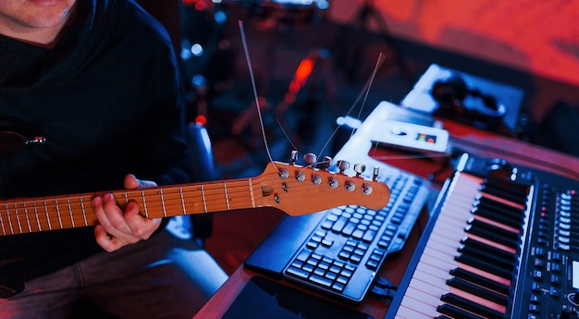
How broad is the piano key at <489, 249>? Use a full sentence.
The true width of the piano key at <489, 249> is 0.4 in.
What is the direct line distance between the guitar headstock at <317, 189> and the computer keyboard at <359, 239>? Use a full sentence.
The vector from the guitar headstock at <317, 189> to the computer keyboard at <359, 239> has a length of 5.4 in.
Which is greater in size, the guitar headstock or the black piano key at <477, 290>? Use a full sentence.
In the comparison of the guitar headstock and the black piano key at <477, 290>, the larger is the guitar headstock.
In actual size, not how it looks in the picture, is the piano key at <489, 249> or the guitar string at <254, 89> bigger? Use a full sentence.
Setting the piano key at <489, 249> against the guitar string at <254, 89>, the bigger one is the guitar string.
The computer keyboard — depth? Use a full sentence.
The computer keyboard has a depth from the camera of 47.4 in.
